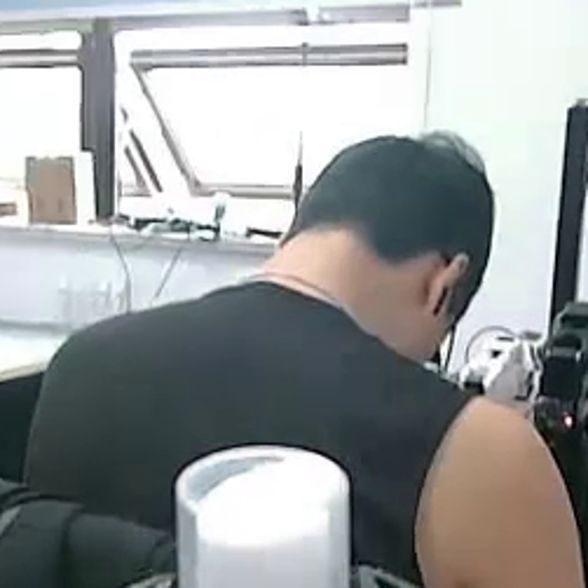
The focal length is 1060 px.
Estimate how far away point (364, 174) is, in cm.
85.4
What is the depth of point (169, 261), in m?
2.17
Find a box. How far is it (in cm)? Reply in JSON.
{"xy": [62, 181], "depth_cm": 224.0}
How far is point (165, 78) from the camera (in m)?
2.11
